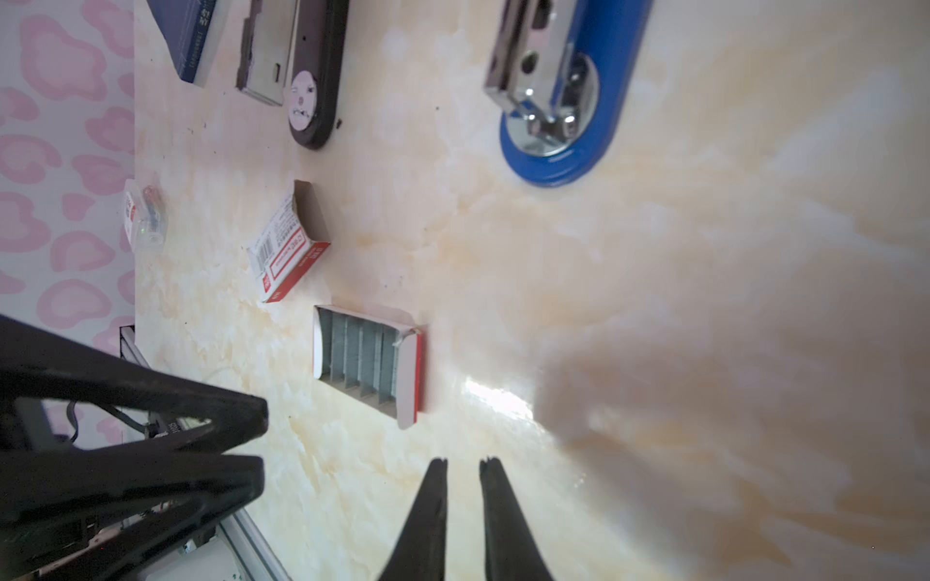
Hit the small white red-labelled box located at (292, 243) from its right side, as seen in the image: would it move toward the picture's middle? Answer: No.
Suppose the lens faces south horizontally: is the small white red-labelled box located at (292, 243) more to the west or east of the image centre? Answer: East.
